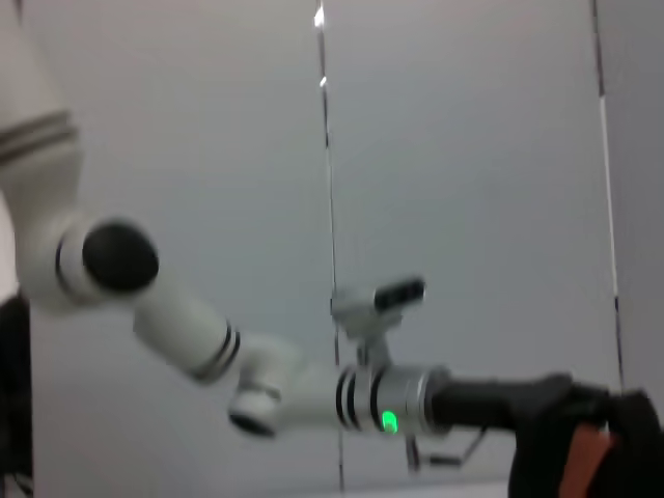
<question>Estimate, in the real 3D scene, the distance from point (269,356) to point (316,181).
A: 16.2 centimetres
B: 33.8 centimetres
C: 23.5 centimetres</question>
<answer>B: 33.8 centimetres</answer>
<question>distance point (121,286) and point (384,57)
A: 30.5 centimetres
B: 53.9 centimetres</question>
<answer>B: 53.9 centimetres</answer>
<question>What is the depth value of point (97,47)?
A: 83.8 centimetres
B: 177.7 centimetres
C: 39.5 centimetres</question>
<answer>A: 83.8 centimetres</answer>
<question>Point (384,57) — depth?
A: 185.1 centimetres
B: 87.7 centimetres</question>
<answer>B: 87.7 centimetres</answer>
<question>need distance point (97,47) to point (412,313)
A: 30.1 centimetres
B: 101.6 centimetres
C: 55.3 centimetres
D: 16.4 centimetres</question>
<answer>C: 55.3 centimetres</answer>
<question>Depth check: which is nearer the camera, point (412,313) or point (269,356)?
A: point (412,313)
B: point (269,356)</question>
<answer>B: point (269,356)</answer>
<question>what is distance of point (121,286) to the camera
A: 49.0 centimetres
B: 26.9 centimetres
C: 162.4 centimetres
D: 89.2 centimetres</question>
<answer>A: 49.0 centimetres</answer>
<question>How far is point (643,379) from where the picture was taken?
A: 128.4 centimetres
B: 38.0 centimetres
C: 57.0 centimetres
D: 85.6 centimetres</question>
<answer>D: 85.6 centimetres</answer>
